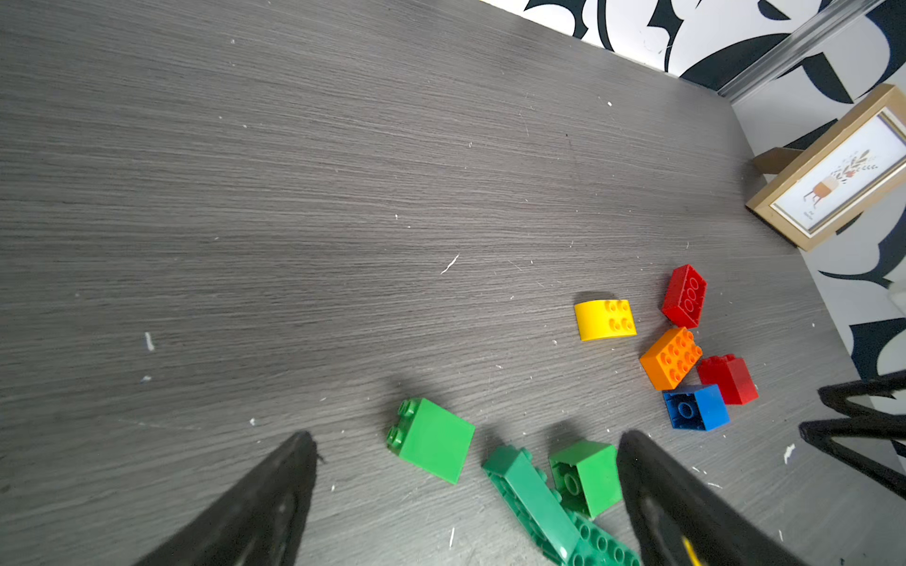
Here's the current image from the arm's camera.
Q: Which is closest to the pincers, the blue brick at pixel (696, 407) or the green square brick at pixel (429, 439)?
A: the green square brick
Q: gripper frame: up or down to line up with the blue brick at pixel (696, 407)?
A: down
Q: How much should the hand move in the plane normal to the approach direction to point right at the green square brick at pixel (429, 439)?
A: left by 1.8 cm, down by 7.5 cm
